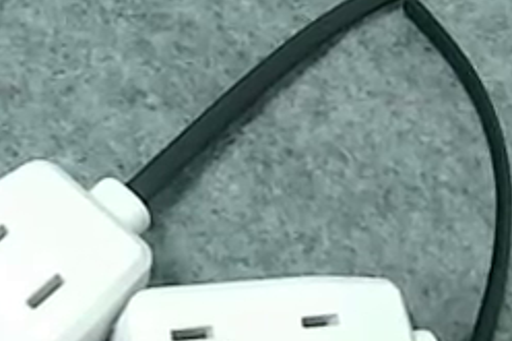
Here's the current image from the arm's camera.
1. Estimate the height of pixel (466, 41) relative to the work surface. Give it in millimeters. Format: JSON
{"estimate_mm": 0}
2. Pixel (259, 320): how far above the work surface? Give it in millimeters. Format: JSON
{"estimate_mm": 21}
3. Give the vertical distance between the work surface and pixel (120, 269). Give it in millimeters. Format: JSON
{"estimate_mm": 19}
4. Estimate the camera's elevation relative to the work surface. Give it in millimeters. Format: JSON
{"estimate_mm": 161}
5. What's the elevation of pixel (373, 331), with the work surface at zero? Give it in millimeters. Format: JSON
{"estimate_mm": 18}
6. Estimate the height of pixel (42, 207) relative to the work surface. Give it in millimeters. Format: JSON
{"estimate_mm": 19}
